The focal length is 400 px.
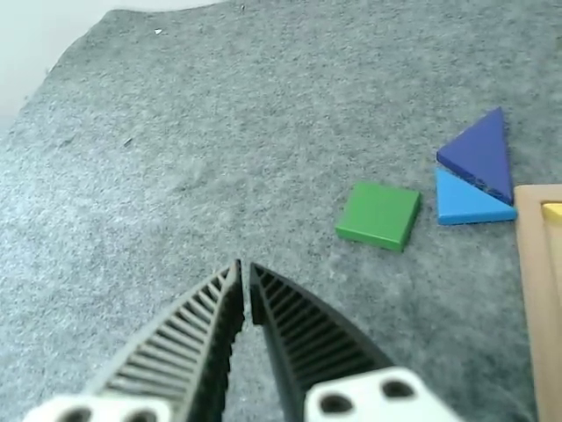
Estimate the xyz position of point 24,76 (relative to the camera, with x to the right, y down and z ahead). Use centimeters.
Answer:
(-31.0, -16.2, 49.9)

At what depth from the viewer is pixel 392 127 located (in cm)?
24.5

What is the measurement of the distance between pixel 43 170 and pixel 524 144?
13.40 inches

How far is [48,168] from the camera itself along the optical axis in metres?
0.323

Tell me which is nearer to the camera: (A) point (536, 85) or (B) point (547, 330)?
(B) point (547, 330)

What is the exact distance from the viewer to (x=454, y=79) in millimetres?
264

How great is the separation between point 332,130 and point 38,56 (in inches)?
16.61

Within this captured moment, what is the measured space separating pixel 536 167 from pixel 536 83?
0.072 m

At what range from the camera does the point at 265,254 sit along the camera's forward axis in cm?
22.0

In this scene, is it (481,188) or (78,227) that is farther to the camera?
(78,227)

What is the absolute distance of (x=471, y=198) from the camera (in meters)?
0.201

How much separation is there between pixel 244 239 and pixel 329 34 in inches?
7.68

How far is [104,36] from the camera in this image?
419 mm

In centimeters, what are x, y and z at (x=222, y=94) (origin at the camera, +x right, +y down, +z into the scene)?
(-4.0, -9.0, 32.2)

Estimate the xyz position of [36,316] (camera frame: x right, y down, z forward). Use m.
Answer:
(-0.144, 0.067, 0.244)

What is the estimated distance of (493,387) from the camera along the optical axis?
16.0cm

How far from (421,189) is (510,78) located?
11.1cm

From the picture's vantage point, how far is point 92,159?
31.8cm

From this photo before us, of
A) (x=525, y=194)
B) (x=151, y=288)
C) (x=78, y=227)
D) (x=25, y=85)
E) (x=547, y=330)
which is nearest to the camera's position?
(x=547, y=330)

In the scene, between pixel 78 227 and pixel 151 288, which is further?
pixel 78 227

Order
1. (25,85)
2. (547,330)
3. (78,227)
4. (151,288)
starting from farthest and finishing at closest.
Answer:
(25,85) → (78,227) → (151,288) → (547,330)

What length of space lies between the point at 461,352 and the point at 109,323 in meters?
0.184

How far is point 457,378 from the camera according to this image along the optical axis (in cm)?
16.4
